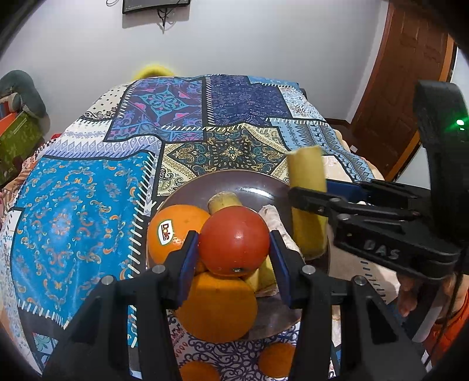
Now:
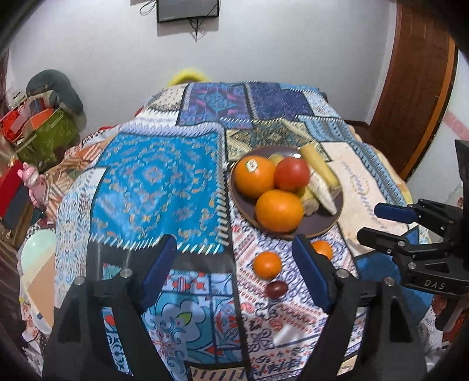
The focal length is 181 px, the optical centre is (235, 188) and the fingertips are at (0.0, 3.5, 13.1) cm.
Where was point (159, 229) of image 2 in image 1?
[67, 307]
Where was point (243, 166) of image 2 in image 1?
[154, 232]
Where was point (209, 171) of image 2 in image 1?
[122, 222]
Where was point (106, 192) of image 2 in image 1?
[19, 247]
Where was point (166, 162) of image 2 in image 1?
[75, 204]
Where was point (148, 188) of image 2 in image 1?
[55, 244]
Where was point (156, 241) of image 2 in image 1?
[66, 323]
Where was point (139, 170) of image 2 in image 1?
[47, 216]
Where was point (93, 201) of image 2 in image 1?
[11, 257]
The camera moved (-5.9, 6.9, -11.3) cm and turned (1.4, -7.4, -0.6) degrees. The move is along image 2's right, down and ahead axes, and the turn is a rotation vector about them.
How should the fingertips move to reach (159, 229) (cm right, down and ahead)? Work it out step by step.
Same point in image 1: (67, 307)
Lens distortion: too large to triangulate
Depth ≈ 22.0 cm
Right of the camera ≈ -10.1 cm
Down from the camera ≈ 5.4 cm
Offset = (right, down, depth) − fingertips = (-10.1, 5.4, 22.0) − (0.0, 3.5, 13.1) = (-10.1, 1.9, 8.9) cm
Between the fingers? no
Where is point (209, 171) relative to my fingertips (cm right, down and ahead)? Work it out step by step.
Same point in image 1: (122, 222)
Lens distortion: too large to triangulate
Depth ≈ 29.5 cm
Right of the camera = (x − centre x) × depth ÷ focal length = (209 − 235) × 29.5 ÷ 181 = -4.2 cm
Down from the camera = (y − centre y) × depth ÷ focal length = (171 − 188) × 29.5 ÷ 181 = -2.8 cm
Offset = (right, down, depth) − fingertips = (-4.2, -2.8, 29.5) − (0.0, 3.5, 13.1) = (-4.2, -6.3, 16.4) cm
Between the fingers? no
